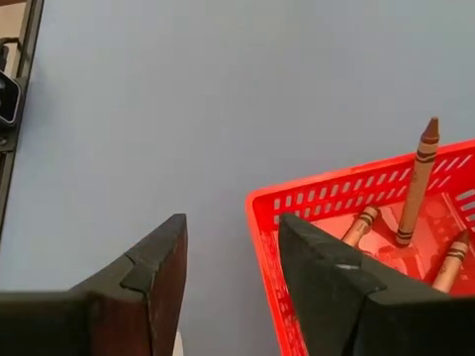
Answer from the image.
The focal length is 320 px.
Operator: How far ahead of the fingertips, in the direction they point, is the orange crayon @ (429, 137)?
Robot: ~6.0 cm
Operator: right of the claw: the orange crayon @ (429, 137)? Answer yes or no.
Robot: yes
